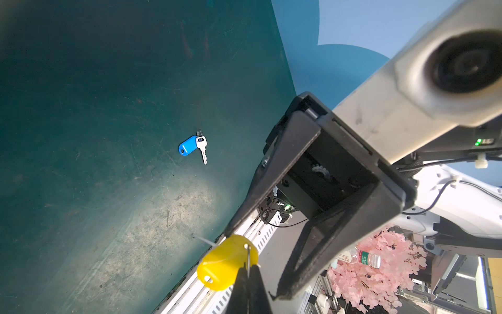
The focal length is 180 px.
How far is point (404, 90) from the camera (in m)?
0.078
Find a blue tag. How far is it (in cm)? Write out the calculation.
Position in the image: (187, 147)
Endpoints: (179, 152), (195, 141)
Size in pixels = sqrt((195 - 179)**2 + (152 - 141)**2) = 19 px
Actual size ~ 3.7 cm
Distance from the camera = focal length * actual size / size in pixels = 180 * 3.7 / 19 = 35.1 cm
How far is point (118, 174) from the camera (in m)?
0.263
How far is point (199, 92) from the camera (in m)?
0.350
